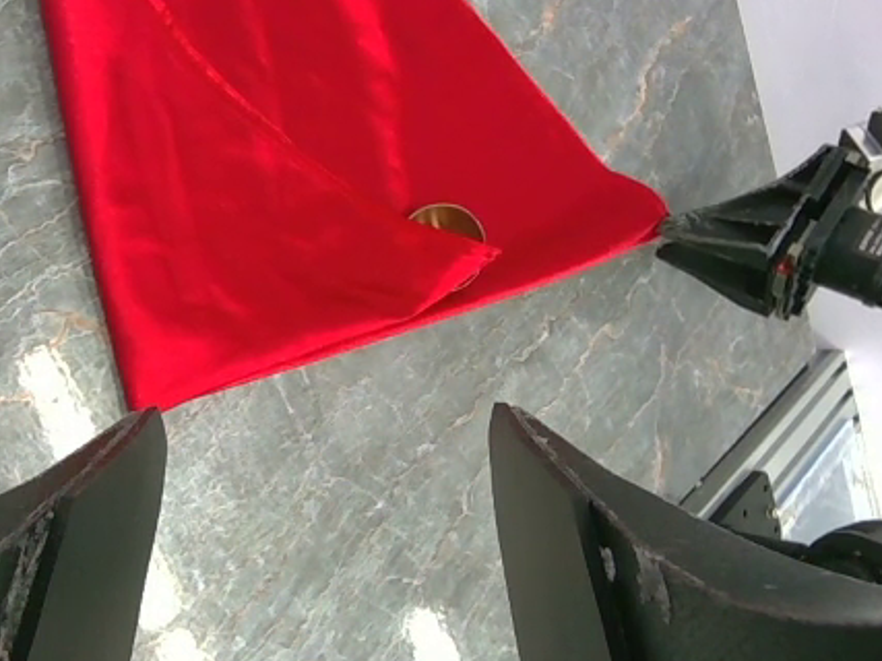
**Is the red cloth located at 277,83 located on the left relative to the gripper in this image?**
yes

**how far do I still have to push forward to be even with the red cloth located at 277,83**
The approach-axis offset between the TCP and the red cloth located at 277,83 is 265 mm.

